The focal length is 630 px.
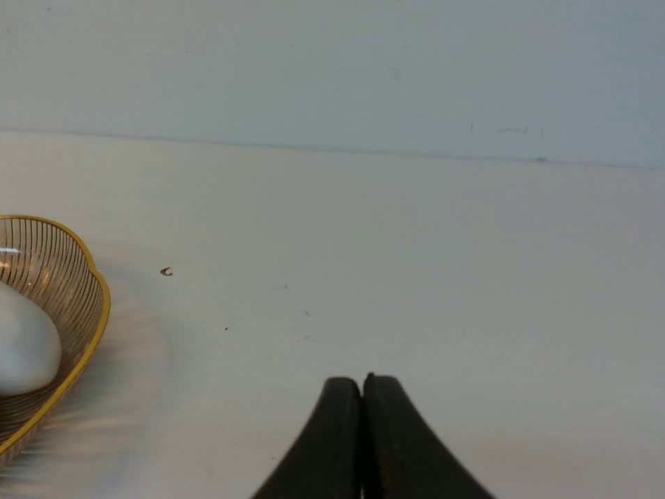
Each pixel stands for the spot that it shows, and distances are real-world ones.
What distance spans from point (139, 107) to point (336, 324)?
1.004 ft

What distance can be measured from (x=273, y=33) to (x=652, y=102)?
31.8 centimetres

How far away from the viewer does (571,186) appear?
52.9 cm

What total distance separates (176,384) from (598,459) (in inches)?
8.35

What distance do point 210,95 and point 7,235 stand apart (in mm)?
224

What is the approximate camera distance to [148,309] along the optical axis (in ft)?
1.241

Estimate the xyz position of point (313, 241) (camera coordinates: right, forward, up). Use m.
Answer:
(-0.013, 0.445, 0.006)

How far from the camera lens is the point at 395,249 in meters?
0.440

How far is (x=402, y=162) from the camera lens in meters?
0.557

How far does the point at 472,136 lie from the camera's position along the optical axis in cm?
55.4

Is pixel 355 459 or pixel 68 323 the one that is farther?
pixel 68 323

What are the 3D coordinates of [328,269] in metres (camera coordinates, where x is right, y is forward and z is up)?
(-0.003, 0.418, -0.013)

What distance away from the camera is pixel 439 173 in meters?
0.541

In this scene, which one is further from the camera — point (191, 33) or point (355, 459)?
point (191, 33)

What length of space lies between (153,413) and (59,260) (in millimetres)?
119

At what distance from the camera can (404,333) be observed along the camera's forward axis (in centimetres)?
36.7

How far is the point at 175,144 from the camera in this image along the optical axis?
0.570 meters

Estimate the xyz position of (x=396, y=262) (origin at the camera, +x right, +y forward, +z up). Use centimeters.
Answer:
(4.4, 42.8, -0.9)

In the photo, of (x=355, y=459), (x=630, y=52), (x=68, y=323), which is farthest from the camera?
(x=630, y=52)

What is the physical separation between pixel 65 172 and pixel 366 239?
257 millimetres

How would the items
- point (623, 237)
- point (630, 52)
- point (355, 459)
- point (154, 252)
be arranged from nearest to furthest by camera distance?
point (355, 459)
point (154, 252)
point (623, 237)
point (630, 52)

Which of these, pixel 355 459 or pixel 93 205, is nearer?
pixel 355 459

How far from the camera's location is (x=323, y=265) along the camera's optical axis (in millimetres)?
422
